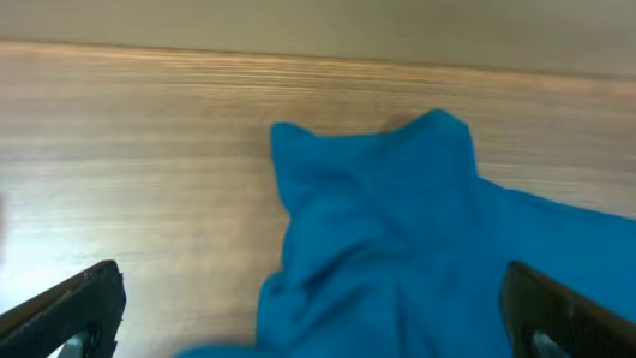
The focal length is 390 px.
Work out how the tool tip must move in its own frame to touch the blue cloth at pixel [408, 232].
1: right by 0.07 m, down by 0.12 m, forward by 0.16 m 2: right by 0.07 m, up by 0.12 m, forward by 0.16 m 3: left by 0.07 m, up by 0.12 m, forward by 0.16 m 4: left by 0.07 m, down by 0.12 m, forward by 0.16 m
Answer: 1
